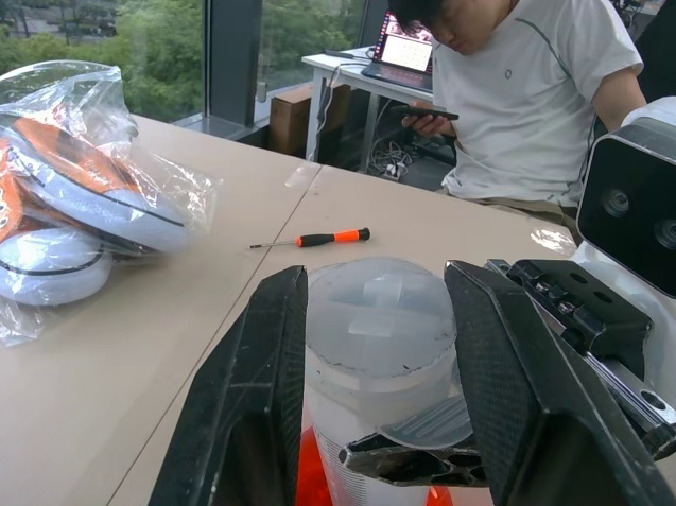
Query: What is the distance between the camera and the spot at pixel (585, 347)? Reply in plain English.
Result: About 11.5 cm.
Query: Check the photo: how much farther is the spot at pixel (364, 74) than the seated person located at (518, 94)? Reply in plain English.
Result: My estimate is 46.2 cm.
Query: When you look at this photo, can you tell me which of the two, the spot at pixel (505, 311) or the spot at pixel (536, 92), is positioned farther away from the camera that took it? Reply in plain English.
Result: It's the spot at pixel (536, 92).
Query: Length of the straight line joining the spot at pixel (104, 313) and the seated person located at (518, 94)? Reply in plain English.
Result: Approximately 96.2 cm.
Query: Check whether the distance from the camera to the spot at pixel (298, 426) exceeds 3 cm. (Y/N)
Result: Y
Query: Find the depth of the spot at pixel (57, 341). Reply in plain English.
Result: That's 28.3 cm.
